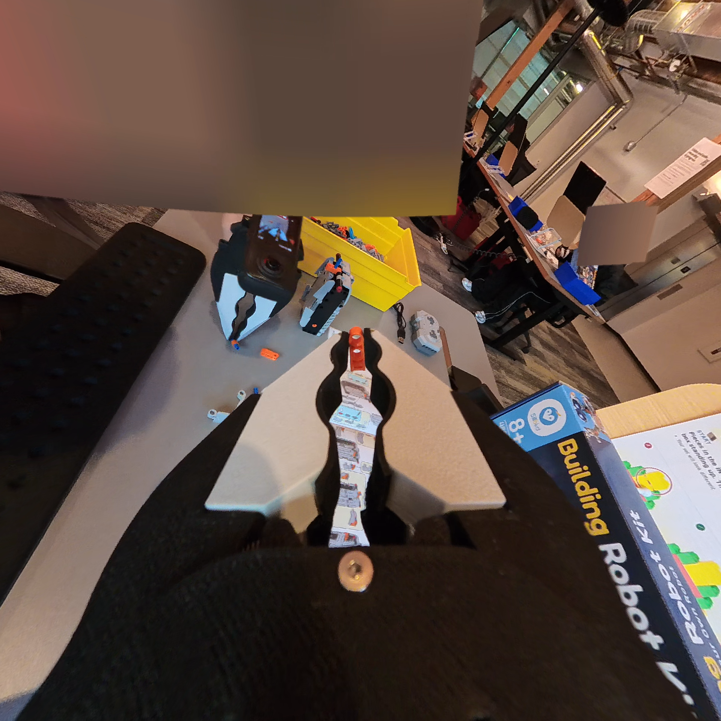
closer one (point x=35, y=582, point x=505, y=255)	Point x=35, y=582.
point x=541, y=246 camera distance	2.34m.
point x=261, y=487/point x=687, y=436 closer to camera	Point x=261, y=487.
